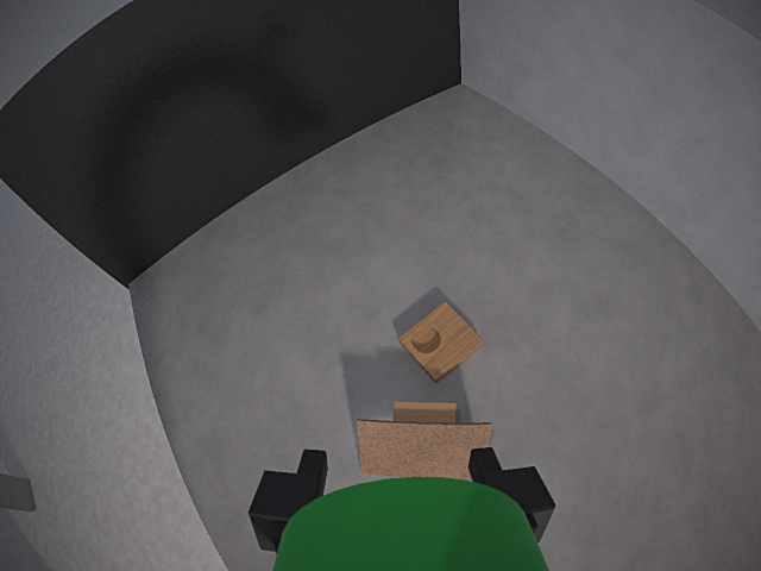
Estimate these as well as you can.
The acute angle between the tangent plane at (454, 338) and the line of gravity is 90 deg.
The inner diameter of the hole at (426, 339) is 4 cm.
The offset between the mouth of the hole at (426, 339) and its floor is 1 cm.
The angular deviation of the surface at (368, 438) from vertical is 50 deg.
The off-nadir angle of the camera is 30 deg.
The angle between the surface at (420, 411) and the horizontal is 0 deg.
